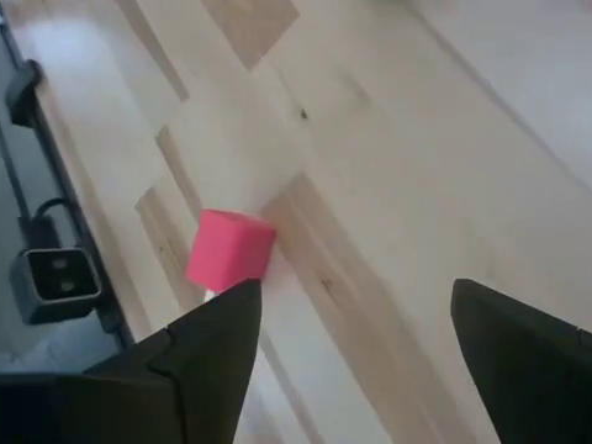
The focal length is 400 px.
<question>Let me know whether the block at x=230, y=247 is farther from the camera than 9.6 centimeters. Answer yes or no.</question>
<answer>yes</answer>
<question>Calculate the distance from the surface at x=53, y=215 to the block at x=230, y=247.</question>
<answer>Measured point to point, the surface at x=53, y=215 and the block at x=230, y=247 are 20.9 centimeters apart.</answer>
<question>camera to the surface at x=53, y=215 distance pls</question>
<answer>In this image, the depth of the surface at x=53, y=215 is roughly 33.6 centimeters.</answer>
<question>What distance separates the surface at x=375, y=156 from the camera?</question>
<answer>The surface at x=375, y=156 lies at roughly 20.1 centimeters from the camera.</answer>
